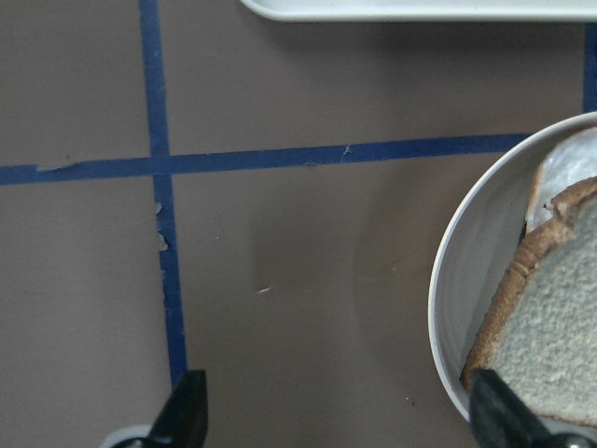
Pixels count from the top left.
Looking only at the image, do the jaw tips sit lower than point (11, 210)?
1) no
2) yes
2

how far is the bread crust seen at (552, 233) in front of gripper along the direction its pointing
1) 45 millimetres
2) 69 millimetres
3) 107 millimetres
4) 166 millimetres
1

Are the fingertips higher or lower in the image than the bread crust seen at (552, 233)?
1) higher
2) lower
2

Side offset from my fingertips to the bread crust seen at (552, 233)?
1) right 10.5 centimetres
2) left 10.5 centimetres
1

